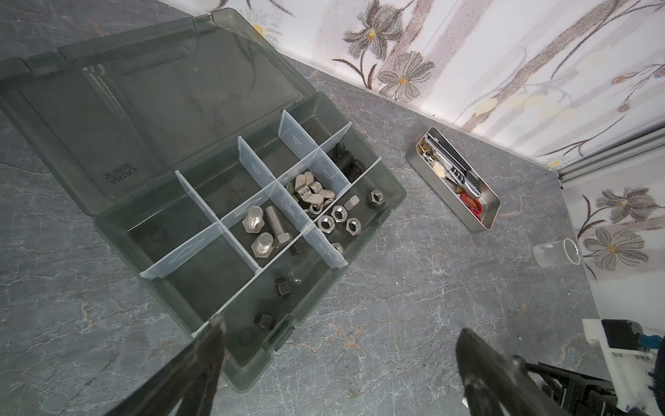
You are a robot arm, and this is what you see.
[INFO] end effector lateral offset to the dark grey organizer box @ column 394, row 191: 88 mm right.
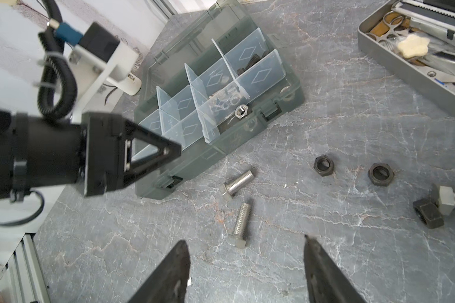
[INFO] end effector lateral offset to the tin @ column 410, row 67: 183 mm right.
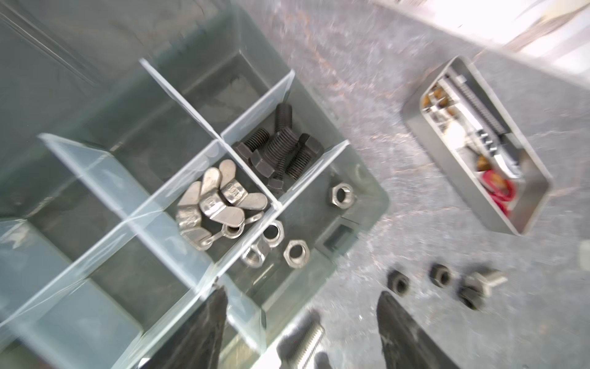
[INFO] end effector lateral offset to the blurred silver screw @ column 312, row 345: 11 mm right.
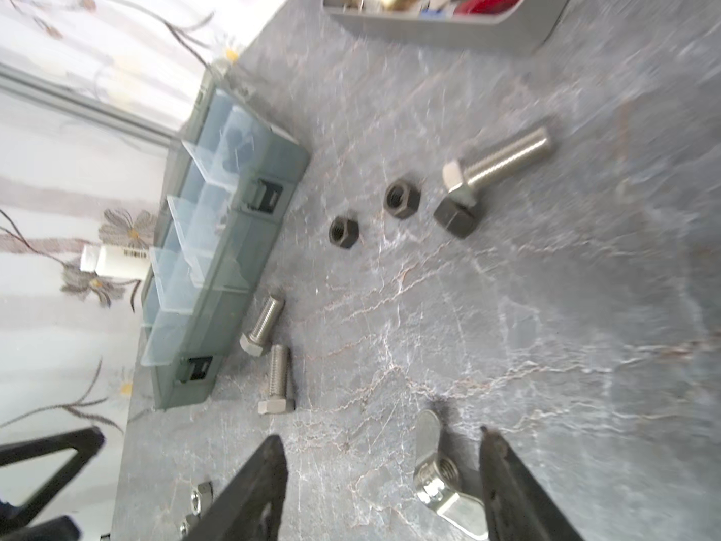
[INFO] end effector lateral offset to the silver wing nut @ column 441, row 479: 30 mm right.
